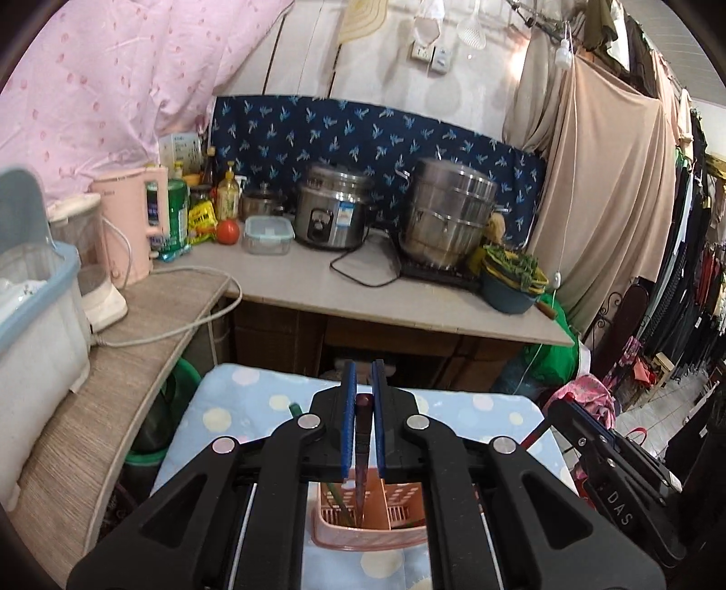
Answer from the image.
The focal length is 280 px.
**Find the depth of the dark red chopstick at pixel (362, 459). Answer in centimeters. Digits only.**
10.9

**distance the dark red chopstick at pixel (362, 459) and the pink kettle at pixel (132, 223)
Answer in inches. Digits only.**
24.2

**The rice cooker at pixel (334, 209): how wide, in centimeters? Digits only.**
22.7

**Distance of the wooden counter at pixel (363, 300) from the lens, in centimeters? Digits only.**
69.0

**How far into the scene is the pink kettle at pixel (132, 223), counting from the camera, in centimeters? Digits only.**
41.9

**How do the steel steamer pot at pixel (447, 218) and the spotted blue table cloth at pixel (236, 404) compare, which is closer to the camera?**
spotted blue table cloth

